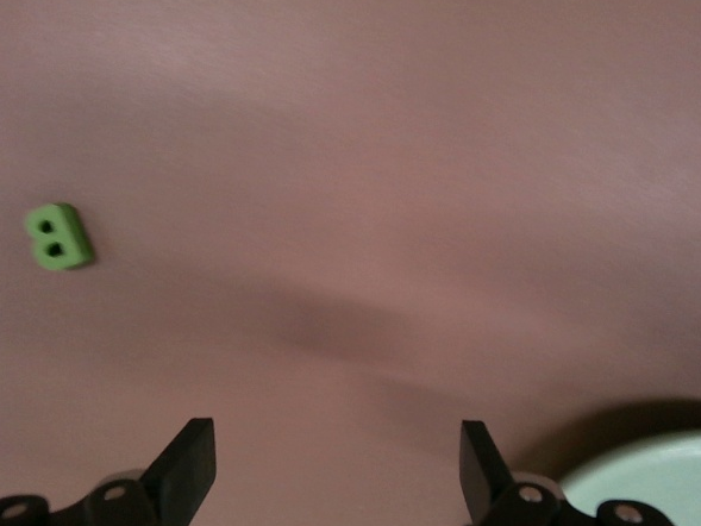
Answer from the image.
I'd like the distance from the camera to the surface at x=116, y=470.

Depth: 0.270 meters.

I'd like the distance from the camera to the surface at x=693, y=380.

Depth: 0.209 meters.

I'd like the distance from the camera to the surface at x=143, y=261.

Depth: 0.236 meters.

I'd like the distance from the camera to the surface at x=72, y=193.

Depth: 0.233 meters.

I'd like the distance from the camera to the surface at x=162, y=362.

Depth: 0.248 meters.

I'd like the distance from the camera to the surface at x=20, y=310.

Depth: 0.253 meters.

